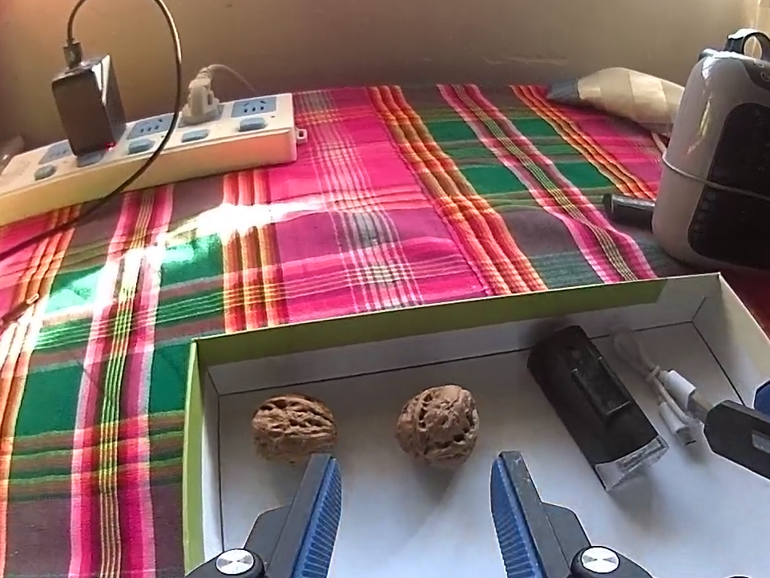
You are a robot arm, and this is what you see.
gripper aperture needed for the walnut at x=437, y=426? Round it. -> It's about 3 cm across.
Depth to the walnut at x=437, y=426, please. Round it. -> 16 cm or so.
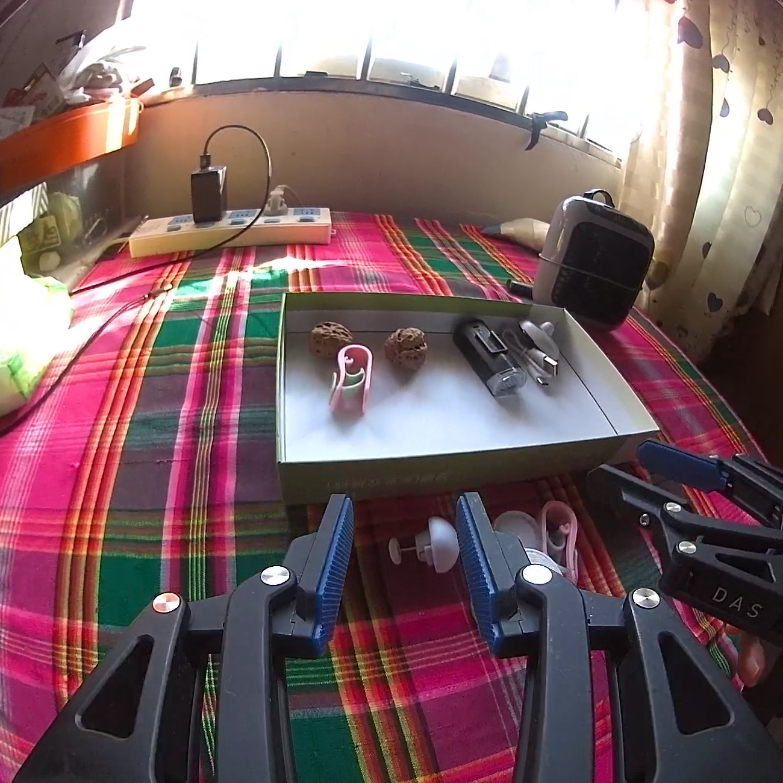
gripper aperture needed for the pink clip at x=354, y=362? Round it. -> It's about 2 cm across.
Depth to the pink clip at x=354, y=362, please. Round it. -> 24 cm or so.
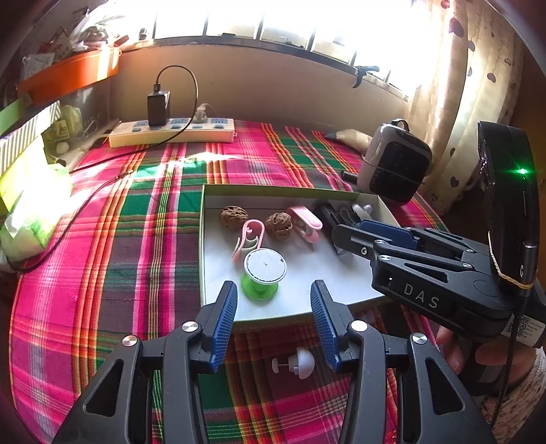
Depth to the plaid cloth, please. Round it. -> 16 cm or so.
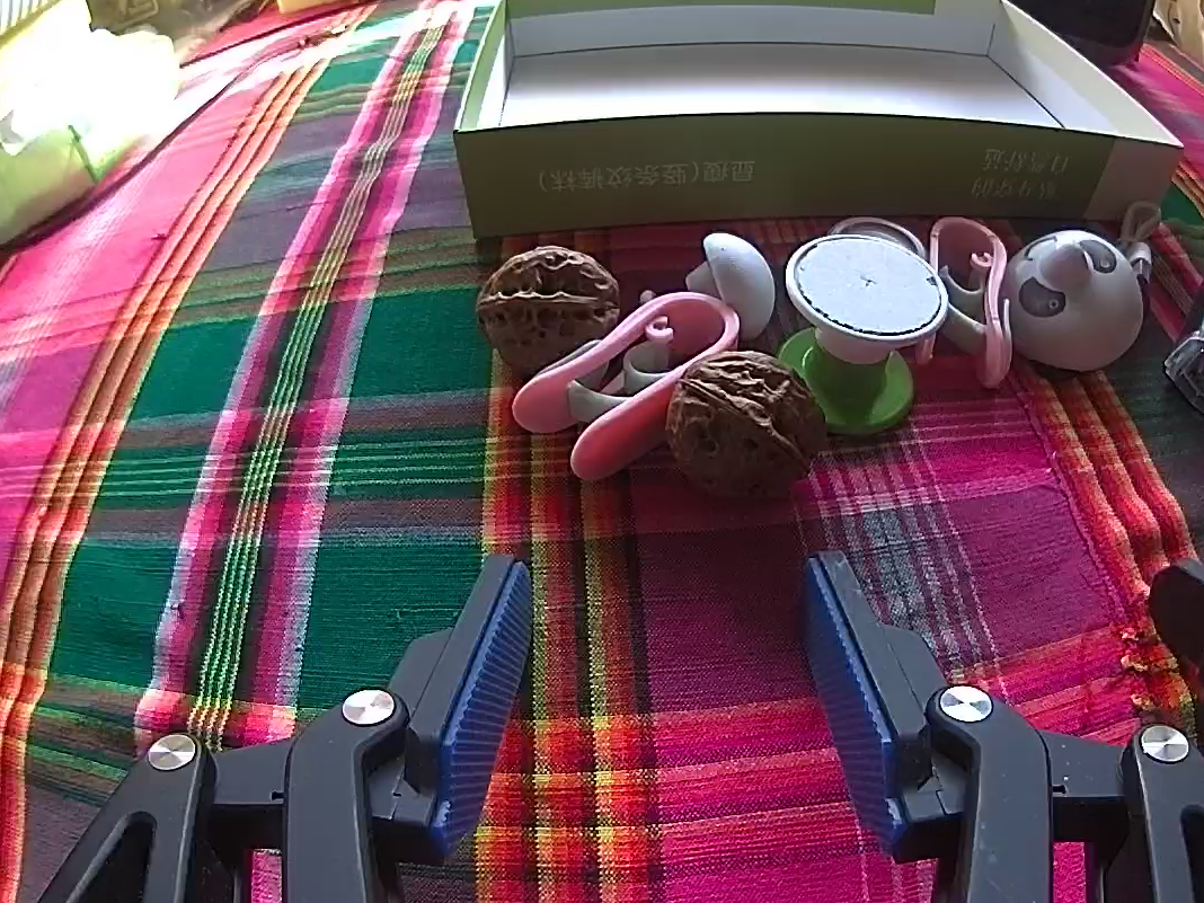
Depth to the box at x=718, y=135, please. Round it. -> 18 cm or so.
